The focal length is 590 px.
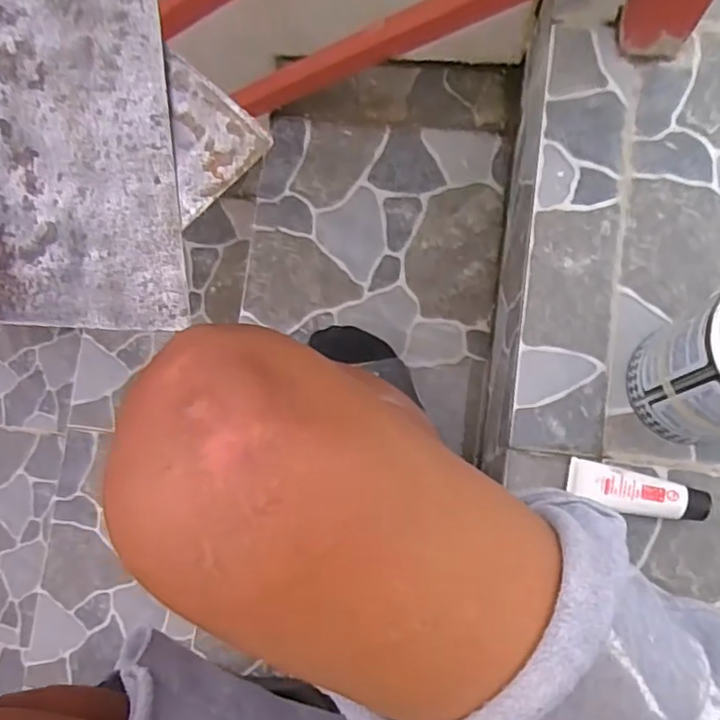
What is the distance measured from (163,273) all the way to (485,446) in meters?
0.509

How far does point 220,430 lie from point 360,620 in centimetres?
7.4

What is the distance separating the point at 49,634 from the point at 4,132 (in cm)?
83.6

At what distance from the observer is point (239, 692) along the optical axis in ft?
1.185

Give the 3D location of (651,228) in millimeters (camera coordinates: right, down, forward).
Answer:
(256, -111, 559)

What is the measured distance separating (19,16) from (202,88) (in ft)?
0.213

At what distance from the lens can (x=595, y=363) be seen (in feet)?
1.739

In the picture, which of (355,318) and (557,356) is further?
(355,318)

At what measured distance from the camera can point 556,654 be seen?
0.202 metres

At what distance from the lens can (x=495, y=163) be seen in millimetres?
756

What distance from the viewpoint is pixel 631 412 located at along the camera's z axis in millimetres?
518

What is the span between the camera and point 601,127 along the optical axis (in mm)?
584

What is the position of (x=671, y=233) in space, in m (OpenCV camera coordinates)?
(0.272, -0.106, 0.557)

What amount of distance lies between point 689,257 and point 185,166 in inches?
18.77

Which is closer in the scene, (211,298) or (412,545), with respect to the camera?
(412,545)

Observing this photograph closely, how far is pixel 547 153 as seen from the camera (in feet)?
1.917

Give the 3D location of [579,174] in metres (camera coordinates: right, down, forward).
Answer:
(0.197, -0.163, 0.577)

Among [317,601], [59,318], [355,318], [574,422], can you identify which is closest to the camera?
[317,601]

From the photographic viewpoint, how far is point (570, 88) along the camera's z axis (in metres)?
0.596

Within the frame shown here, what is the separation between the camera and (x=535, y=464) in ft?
1.682

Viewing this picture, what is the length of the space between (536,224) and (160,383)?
45.7 cm

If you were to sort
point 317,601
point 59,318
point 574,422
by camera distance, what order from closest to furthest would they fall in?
point 317,601
point 59,318
point 574,422
